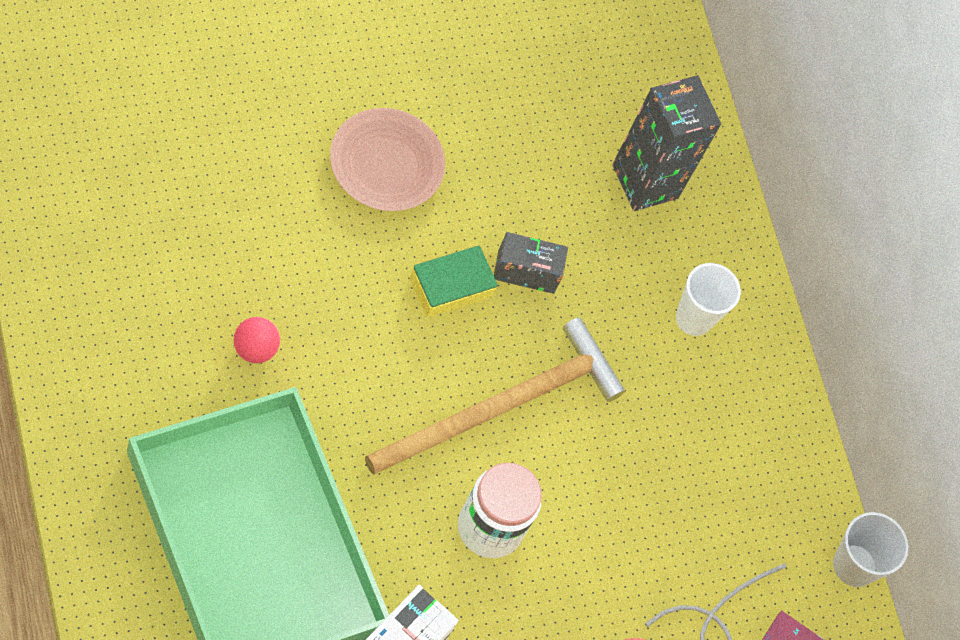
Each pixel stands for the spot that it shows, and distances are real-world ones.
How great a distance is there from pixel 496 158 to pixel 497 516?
55.4 cm

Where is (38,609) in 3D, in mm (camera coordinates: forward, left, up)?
(3578, 635, -416)

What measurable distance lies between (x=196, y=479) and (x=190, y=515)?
0.151ft

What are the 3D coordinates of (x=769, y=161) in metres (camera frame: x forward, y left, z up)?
(3.615, -0.421, 0.230)

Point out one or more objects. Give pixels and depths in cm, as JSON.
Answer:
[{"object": "cup", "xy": [706, 298], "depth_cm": 317.1}, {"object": "jar", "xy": [500, 510], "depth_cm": 288.4}]

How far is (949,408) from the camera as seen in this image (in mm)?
3172

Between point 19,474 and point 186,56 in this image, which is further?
point 19,474

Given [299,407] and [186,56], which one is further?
[186,56]

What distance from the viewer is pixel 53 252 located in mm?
3046

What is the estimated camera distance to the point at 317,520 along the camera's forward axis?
2.964 meters

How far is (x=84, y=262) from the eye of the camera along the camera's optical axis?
3048mm

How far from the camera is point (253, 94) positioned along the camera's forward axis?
3.191 metres

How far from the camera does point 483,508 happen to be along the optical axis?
288.7 cm

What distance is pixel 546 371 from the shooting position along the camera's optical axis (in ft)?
10.124

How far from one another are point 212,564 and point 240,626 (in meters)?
0.082

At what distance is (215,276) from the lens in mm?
3074

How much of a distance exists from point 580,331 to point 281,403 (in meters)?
0.391

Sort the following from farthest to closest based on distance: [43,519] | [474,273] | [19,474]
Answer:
1. [19,474]
2. [474,273]
3. [43,519]
